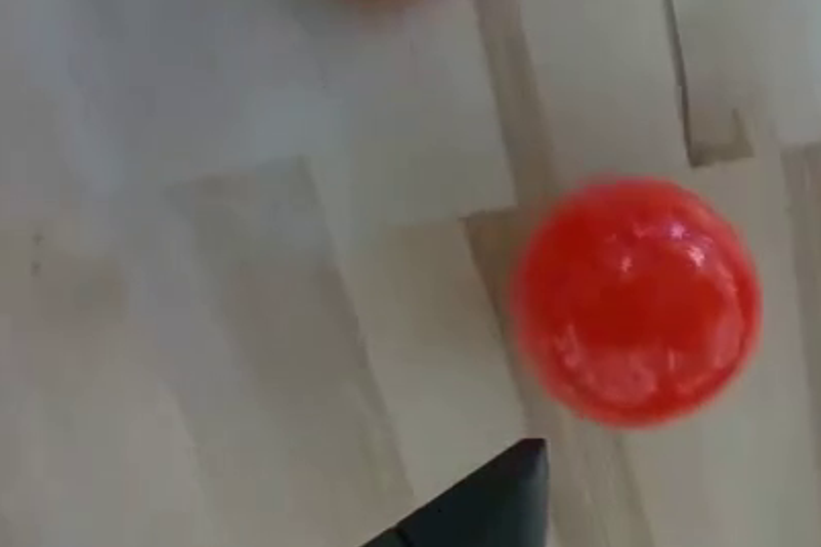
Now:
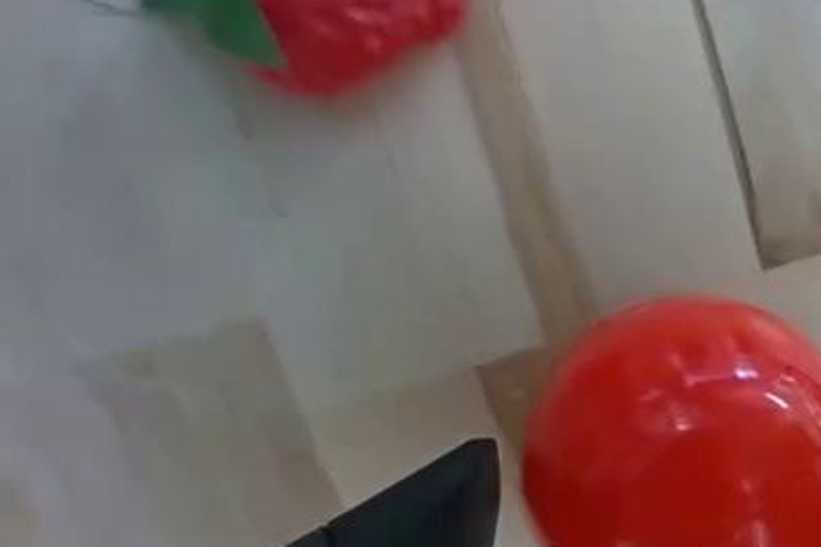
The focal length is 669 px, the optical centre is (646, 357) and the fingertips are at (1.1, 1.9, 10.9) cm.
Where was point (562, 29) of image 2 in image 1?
out of view
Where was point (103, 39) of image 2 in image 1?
out of view
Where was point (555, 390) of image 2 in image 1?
[531, 243]
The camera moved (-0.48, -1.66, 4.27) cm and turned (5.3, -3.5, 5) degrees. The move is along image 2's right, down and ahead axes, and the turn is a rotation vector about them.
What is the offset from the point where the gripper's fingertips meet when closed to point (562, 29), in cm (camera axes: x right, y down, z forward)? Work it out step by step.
In image 1: out of view, so can't triangulate
Depth by eye ≈ 11.6 cm
Right of the camera = (x − centre x) × depth ÷ focal length = (562 − 646) × 11.6 ÷ 669 = -1.5 cm
Down from the camera = (y − centre y) × depth ÷ focal length = (29 − 357) × 11.6 ÷ 669 = -5.7 cm
From the fingertips = (right, down, depth) − fingertips = (-1.5, -5.7, 11.6) − (1.1, 1.9, 10.9) = (-2.6, -7.6, 0.7) cm
Would the fingertips close on that exact spot? no
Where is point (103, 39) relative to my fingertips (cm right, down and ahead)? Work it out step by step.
In image 1: out of view, so can't triangulate
Depth by eye ≈ 10.2 cm
Right of the camera = (x − centre x) × depth ÷ focal length = (103 − 646) × 10.2 ÷ 669 = -8.3 cm
Down from the camera = (y − centre y) × depth ÷ focal length = (39 − 357) × 10.2 ÷ 669 = -4.8 cm
From the fingertips = (right, down, depth) − fingertips = (-8.3, -4.8, 10.2) − (1.1, 1.9, 10.9) = (-9.4, -6.7, -0.7) cm
Would the fingertips close on that exact spot? no
